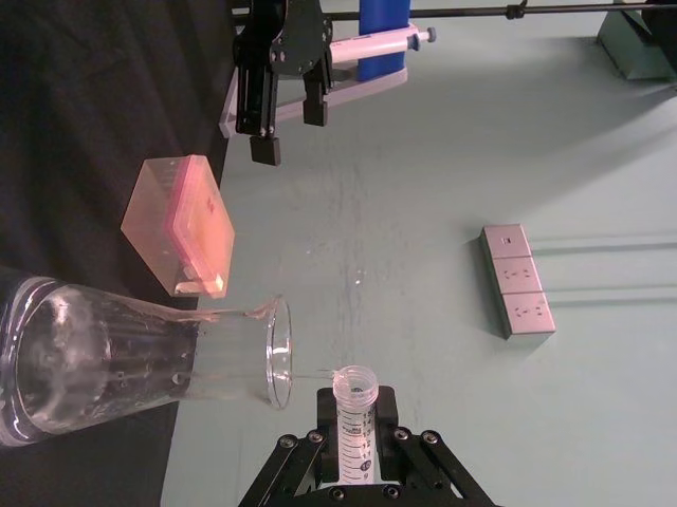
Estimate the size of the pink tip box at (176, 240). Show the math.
Real size ≈ 13.0 cm
Edges: (175, 296), (179, 157)
Size in the image = √((179 − 175)² + (296 − 157)²) = 139 px
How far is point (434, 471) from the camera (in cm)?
11.6
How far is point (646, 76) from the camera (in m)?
1.201
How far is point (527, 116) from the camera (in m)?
1.127
